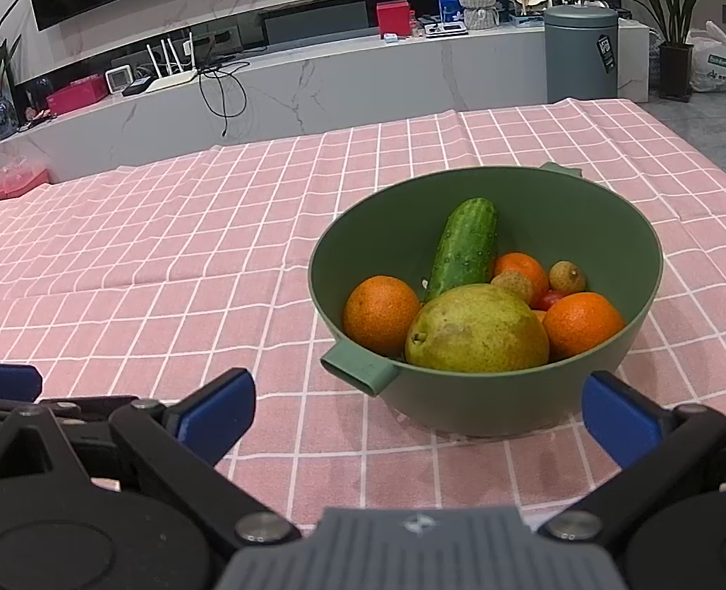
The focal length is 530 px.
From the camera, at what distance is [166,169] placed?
70.4 centimetres

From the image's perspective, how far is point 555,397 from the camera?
0.209m

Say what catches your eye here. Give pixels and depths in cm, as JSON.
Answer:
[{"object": "cucumber", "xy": [464, 248], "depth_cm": 30.5}, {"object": "pink checked tablecloth", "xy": [160, 254], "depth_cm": 49.3}, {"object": "yellow-green pear", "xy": [475, 330], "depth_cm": 21.1}, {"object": "green bowl", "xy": [577, 225], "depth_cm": 31.6}, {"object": "grey bin", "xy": [581, 53], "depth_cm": 136.5}]

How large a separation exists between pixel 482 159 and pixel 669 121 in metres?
1.424

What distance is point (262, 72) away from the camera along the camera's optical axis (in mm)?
1668

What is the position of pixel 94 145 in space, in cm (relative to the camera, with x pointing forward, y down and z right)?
(182.9, -55.7, -107.0)

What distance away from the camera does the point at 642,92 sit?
163.3 centimetres

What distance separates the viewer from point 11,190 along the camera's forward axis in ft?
5.646

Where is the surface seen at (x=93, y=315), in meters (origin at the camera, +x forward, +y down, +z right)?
(0.432, 0.022, -0.243)

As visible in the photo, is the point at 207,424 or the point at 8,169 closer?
the point at 207,424

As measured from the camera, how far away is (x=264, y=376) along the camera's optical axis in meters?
0.333

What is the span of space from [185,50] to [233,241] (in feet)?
5.463

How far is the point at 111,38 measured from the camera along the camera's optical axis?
1.809 metres

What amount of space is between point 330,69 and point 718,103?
4.855ft

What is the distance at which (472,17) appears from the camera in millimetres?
1648

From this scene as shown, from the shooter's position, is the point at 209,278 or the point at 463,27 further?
the point at 463,27

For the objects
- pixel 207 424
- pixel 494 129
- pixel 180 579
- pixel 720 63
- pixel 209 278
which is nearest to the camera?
pixel 180 579

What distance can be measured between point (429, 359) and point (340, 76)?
1645mm
